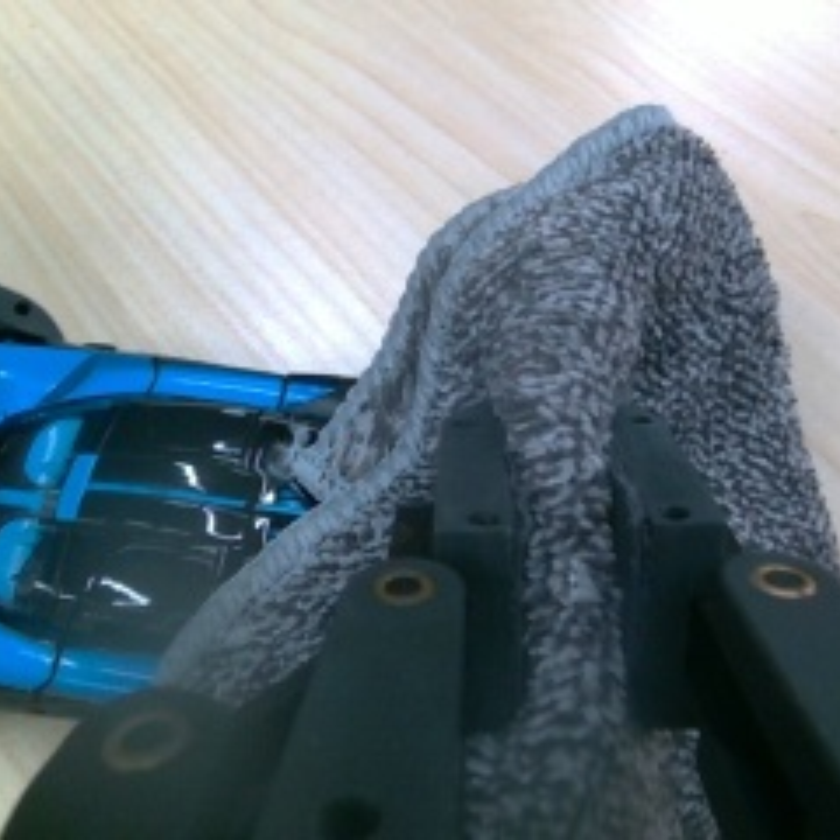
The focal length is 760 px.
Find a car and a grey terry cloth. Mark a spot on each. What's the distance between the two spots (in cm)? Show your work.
Car: at (54, 484), depth ≈ 13.2 cm
Grey terry cloth: at (589, 302), depth ≈ 8.7 cm
Offset in the image plane ≈ 9.0 cm
Depth offset = 13.2 - 8.7 = 4.5 cm
Total distance = sqrt(offset in the image plane^2 + depth offset^2) = sqrt(9.0^2 + 4.5^2) = 10.1 cm
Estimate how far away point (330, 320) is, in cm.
17.7
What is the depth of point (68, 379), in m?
0.141
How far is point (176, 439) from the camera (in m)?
0.137
